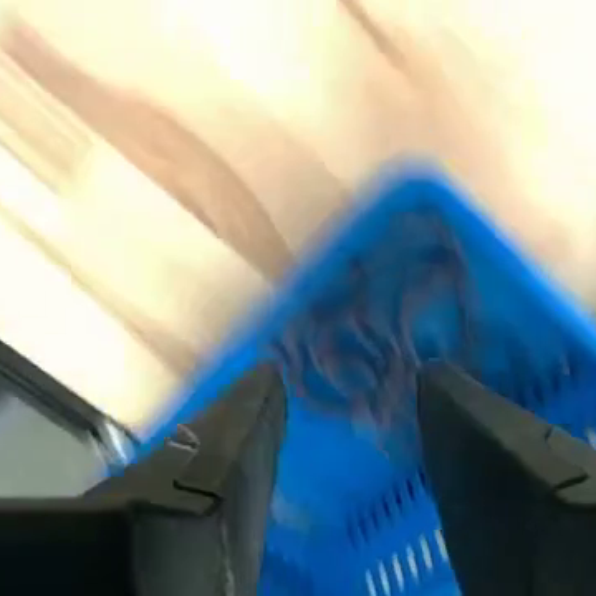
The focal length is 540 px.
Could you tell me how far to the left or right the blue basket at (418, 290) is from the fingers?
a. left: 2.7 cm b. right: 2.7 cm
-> b
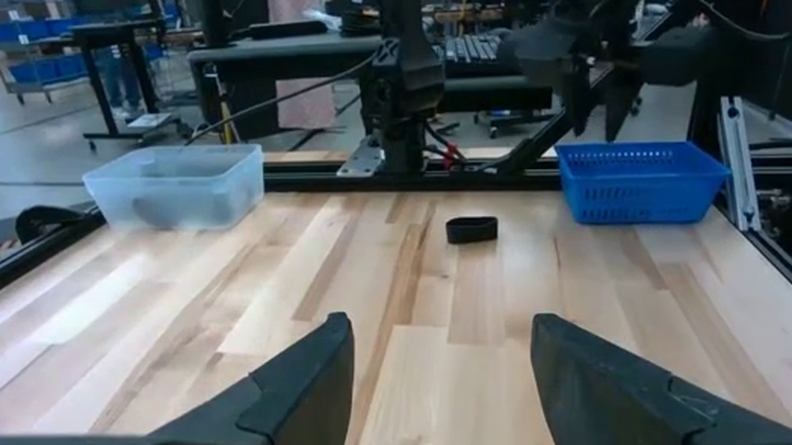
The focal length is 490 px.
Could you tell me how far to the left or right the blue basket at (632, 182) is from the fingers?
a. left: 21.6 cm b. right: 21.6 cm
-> b
